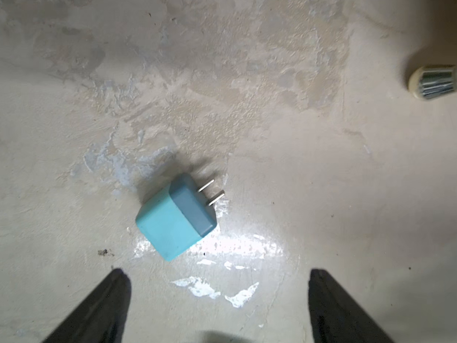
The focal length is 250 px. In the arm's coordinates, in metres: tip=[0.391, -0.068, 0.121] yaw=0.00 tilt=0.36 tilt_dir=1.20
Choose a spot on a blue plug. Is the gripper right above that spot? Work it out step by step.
Blue plug: pixel (175, 219)
Spot straight below the gripper: (206, 203)
Error right in the image ≈ -0.021 m
Error up in the image ≈ -0.007 m
Image right, in the arm's axes = (cos(yaw), sin(yaw)) = (cos(0.00), sin(0.00)) = (1.000, 0.000)
Image up, in the arm's axes = (-sin(yaw), cos(yaw)) = (0.000, 1.000)
Move = error right × image right + error up × image up = -0.021 × (1.000, 0.000) + (-0.007) × (0.000, 1.000) = (-0.021, -0.007) m
Target = tip + move = (0.391, -0.068) + (-0.021, -0.007) = (0.370, -0.075) m
Length of the move = √((-0.021)² + (-0.007)²) = 0.022 m
Lined up (within 0.02 m)? 0.022 ≥ 0.02, so no
